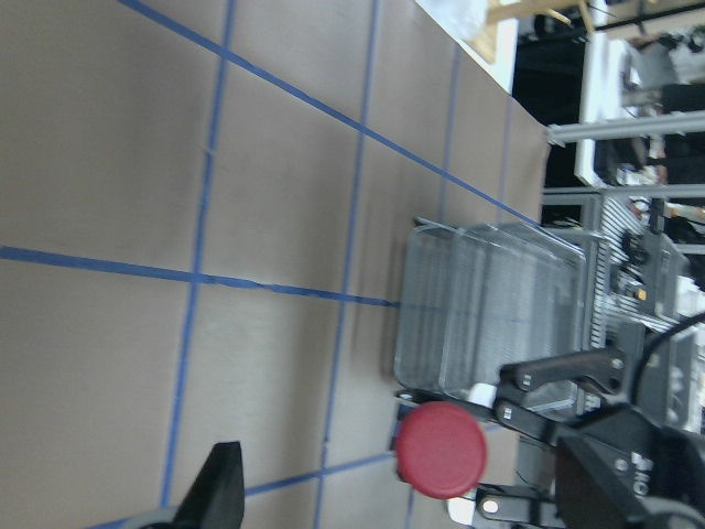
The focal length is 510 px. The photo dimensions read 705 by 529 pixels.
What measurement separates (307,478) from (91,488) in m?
0.296

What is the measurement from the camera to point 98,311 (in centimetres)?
46.0

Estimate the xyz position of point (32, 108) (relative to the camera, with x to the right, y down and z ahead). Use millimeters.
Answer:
(-262, -128, 414)

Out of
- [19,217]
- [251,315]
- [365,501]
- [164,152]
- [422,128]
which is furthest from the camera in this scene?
[422,128]

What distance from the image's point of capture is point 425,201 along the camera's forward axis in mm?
870

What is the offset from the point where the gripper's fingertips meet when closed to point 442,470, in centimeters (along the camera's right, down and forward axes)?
(3.1, 4.5, 9.6)

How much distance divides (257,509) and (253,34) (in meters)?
0.559

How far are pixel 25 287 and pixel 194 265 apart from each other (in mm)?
159

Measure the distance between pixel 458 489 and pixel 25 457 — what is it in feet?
1.203

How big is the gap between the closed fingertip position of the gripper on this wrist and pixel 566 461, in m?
0.050

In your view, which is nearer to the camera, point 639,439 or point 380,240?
point 639,439

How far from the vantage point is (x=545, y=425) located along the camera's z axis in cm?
30.5

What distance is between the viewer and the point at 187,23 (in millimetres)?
517

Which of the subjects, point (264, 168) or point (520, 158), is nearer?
point (264, 168)

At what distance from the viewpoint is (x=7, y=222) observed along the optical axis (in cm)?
40.2

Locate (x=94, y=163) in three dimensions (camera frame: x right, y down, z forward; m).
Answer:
(-0.232, -0.091, 0.453)

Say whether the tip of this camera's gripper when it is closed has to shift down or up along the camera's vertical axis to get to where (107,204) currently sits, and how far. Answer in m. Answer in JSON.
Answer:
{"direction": "up", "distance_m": 0.114}

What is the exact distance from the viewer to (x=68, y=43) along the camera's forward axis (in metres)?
0.432

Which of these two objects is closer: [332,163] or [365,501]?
[332,163]

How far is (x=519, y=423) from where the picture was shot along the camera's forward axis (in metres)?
0.316

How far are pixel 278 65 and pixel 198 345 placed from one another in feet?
1.114

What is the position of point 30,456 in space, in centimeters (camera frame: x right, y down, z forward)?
(-27.0, 15.8, 42.2)

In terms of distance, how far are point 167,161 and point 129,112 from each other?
56mm

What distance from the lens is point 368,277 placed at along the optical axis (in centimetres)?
76.4

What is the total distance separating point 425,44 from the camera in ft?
2.761

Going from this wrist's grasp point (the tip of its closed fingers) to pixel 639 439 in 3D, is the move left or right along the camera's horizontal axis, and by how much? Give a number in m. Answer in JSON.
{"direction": "right", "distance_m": 0.144}

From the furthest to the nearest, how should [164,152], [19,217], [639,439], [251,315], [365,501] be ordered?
[365,501], [251,315], [164,152], [19,217], [639,439]
